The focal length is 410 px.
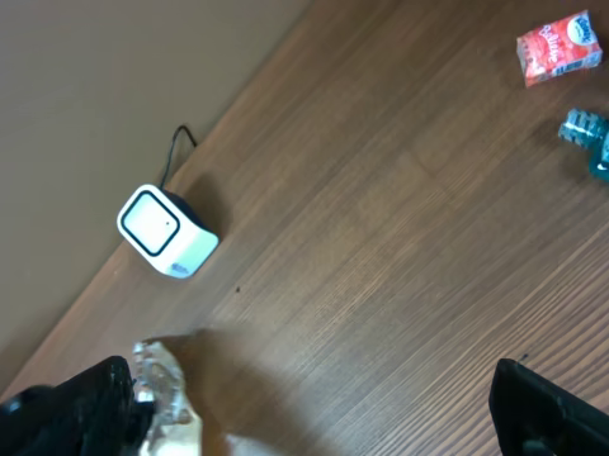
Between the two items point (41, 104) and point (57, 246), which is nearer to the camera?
point (41, 104)

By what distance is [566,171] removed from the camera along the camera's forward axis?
1.426ft

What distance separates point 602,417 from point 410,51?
56.3cm

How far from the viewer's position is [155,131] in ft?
2.068

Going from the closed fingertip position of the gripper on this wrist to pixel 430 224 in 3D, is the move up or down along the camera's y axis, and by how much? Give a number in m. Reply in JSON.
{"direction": "up", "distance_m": 0.038}

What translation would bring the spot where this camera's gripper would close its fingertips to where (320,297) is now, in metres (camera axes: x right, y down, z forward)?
(0.020, 0.055, 0.441)

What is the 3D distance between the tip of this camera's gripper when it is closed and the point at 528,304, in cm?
40.8

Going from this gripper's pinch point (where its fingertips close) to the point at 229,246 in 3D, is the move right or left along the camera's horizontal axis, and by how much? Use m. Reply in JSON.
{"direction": "left", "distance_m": 0.114}

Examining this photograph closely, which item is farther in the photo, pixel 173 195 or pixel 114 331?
pixel 114 331

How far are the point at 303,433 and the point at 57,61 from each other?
1.764 feet

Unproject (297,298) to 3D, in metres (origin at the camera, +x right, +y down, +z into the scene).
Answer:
(-0.009, 0.094, 0.550)

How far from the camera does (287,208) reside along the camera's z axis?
587mm

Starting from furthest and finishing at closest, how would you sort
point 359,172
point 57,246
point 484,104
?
point 57,246, point 359,172, point 484,104

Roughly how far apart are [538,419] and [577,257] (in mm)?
414

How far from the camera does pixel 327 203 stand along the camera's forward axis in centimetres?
55.9

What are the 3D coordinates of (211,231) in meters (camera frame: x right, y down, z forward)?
(-0.145, 0.005, 0.643)

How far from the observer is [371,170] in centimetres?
54.1

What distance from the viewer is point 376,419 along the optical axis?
47.3 centimetres

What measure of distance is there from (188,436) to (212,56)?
0.534 m

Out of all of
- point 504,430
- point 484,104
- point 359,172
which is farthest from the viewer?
point 359,172

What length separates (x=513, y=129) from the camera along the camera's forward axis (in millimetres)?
469

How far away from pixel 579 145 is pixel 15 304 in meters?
0.844

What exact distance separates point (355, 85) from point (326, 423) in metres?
0.449

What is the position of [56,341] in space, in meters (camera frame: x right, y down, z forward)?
(-0.455, 0.209, 0.758)

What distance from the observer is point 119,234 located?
2.373 ft

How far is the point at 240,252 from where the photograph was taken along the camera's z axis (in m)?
0.609

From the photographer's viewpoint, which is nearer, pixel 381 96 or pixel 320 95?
pixel 381 96
